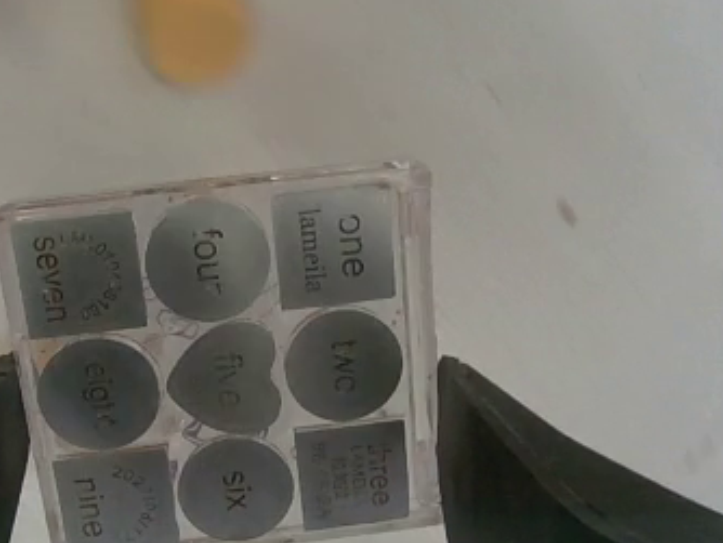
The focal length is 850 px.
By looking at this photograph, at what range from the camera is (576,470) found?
0.318ft

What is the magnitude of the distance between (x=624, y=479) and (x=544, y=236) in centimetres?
26.1

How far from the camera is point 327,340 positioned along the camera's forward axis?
0.140m

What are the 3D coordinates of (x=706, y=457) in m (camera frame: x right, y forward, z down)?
(0.140, 0.359, 0.076)

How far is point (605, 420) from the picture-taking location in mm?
353

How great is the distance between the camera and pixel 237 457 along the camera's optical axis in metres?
0.142

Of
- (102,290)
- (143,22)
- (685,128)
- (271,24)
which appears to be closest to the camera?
(102,290)

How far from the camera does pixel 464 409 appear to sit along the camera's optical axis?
128 mm

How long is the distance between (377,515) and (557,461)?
5.8 centimetres

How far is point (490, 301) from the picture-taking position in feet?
1.138

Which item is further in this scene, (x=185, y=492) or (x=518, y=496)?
(x=185, y=492)

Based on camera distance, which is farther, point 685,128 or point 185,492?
point 685,128

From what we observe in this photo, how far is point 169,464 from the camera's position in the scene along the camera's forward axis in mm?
141

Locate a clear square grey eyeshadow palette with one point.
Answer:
(221,295)

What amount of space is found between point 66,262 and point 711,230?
29.9 cm

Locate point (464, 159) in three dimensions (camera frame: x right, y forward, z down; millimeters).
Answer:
(40, 347, -45)

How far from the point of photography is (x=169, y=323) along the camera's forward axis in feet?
0.440

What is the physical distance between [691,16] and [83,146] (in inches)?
9.92
